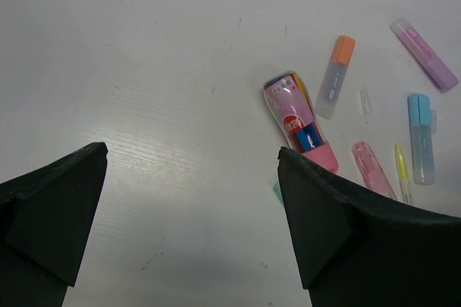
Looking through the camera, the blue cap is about 40.9 cm away.
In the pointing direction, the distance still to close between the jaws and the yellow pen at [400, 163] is 13.0 cm.
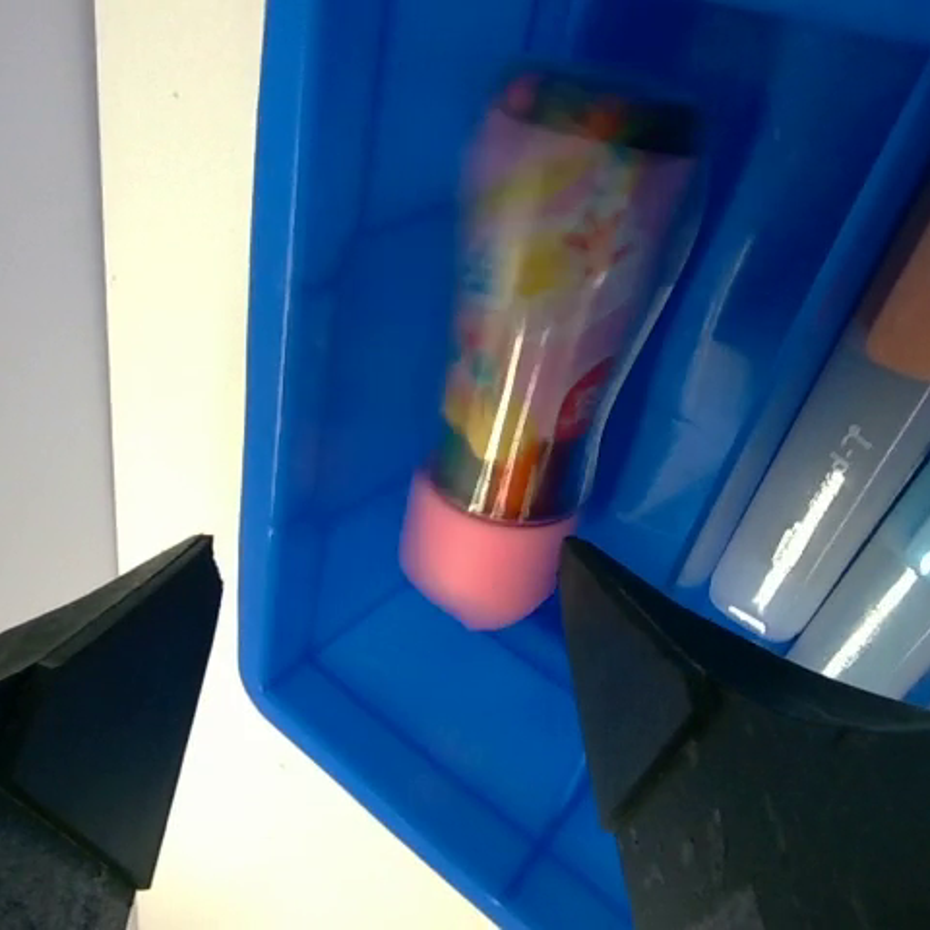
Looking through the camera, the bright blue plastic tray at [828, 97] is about 14.1 cm away.
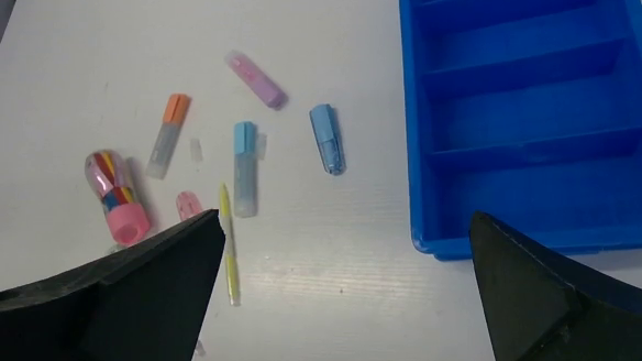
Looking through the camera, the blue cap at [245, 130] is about 51.7 cm away.
